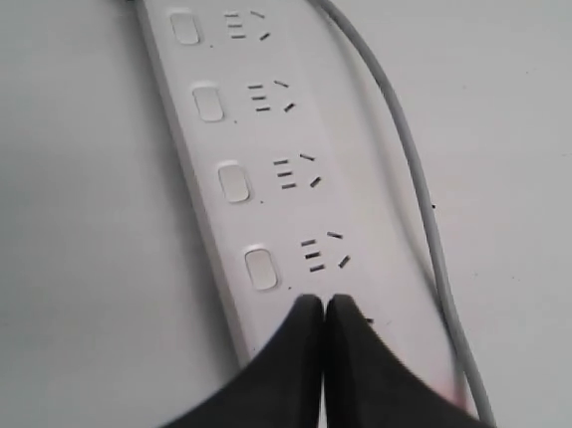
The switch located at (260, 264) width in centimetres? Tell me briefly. The switch located at (260, 264): about 1.1 centimetres.
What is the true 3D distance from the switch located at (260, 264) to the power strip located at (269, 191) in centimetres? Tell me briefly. Estimated: 3.5 centimetres.
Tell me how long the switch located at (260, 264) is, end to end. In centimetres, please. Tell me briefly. Somewhere around 1.8 centimetres.
